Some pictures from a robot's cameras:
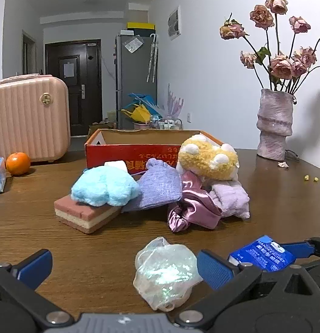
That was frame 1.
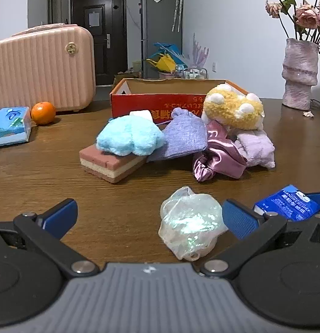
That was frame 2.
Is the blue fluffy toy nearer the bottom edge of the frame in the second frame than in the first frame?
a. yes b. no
b.
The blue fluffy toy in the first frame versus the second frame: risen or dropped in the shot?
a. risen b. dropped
b.
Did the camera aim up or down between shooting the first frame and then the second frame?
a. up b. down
b.
